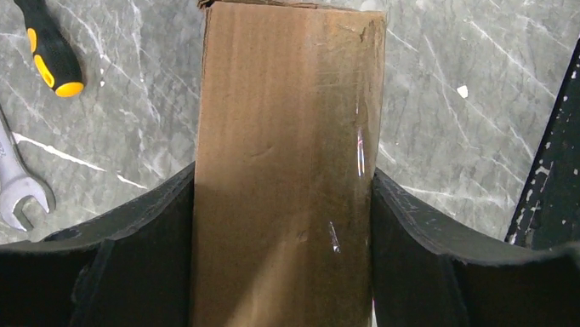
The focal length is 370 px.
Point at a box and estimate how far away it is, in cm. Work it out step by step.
Position in the image: (292, 80)
Endpoints: (196, 160), (374, 165)
Apparent span = √((374 - 196)² + (165 - 160)²) = 178 px
Actual span ≈ 5.9 cm
Distance from the camera = focal length · actual span / apparent span = 370 · 5.9 / 178 = 12.3 cm
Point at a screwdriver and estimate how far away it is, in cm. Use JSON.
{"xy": [54, 56], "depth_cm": 29.1}
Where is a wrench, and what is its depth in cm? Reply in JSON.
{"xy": [21, 186], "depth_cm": 30.5}
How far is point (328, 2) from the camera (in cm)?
30.9
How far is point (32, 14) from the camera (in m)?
0.300
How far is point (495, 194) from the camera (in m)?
0.295
